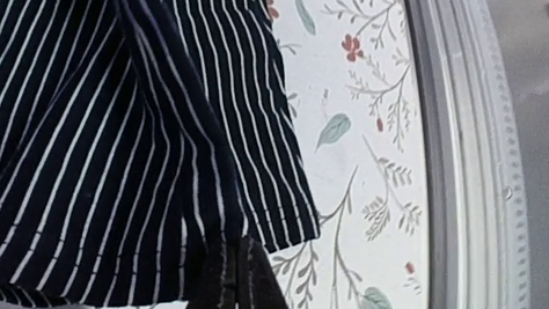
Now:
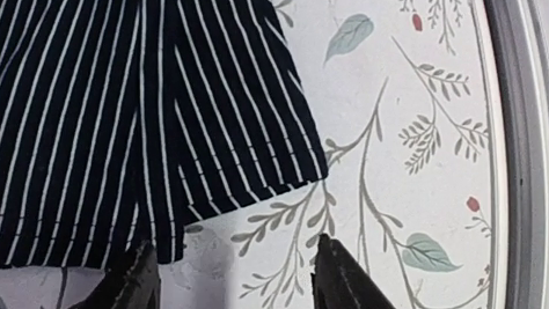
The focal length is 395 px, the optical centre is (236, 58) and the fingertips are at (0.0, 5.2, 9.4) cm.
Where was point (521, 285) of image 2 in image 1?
out of view
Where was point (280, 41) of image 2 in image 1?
[290, 128]
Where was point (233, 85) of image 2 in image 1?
[255, 159]
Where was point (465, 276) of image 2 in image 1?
out of view
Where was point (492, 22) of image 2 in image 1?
[429, 130]
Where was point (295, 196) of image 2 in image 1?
[291, 251]
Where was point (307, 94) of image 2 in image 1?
[306, 172]
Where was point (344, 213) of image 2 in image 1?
[323, 268]
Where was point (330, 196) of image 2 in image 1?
[315, 253]
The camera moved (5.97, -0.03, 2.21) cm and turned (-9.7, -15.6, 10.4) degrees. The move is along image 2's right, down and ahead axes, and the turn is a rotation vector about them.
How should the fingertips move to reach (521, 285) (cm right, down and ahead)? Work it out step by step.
Match in image 1: out of view, so can't triangulate
Depth by eye ≈ 13.9 cm
Right of the camera ≈ 14.3 cm
Down from the camera ≈ 11.4 cm
From the fingertips = (right, down, depth) - fingertips = (14.3, 11.4, 13.9) - (0.0, 5.2, 9.4) = (14.3, 6.2, 4.5) cm
Would closing now pinch that exact spot? no
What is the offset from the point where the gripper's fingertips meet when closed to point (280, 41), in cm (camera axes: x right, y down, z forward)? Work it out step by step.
Match in image 1: (290, 128)
Lens distortion: small
With the camera's turn undone = (290, 128) rotated by (9.7, 15.6, -10.4) degrees = (412, 41)
Disparity in x = 412 - 280 = 132 px
Pixels from centre = 412 - 236 = 176 px
Depth = (focal length × move right - pixels from centre × move ahead) / disparity = (395 × 5.97 - 176 × 2.21) / 132 = (2358.15 - 388.96) / 132 = 1969.19 / 132 = 14.9 cm
Right of the camera = (x - centre x) × depth / focal length = (280 - 236) × 14.9 / 395 = 1.7 cm
Down from the camera = (y - centre y) × depth / focal length = (41 - 58) × 14.9 / 395 = -0.6 cm
From the fingertips = (right, down, depth) - fingertips = (1.7, -0.6, 14.9) - (0.0, 5.2, 9.4) = (1.7, -5.8, 5.5) cm
Would closing now pinch that exact spot? no
